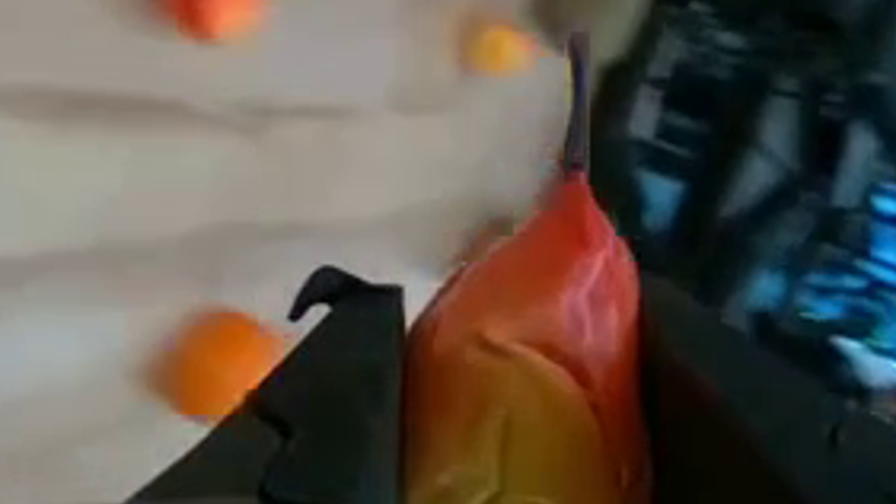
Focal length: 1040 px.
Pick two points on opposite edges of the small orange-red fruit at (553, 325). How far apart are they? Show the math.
True span ≈ 2.0 cm
Endpoints: (412, 325), (639, 325)
Span in pixels = 639 − 412 = 227 px
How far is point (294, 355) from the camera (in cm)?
8.5
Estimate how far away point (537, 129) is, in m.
0.639
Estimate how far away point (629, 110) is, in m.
0.704
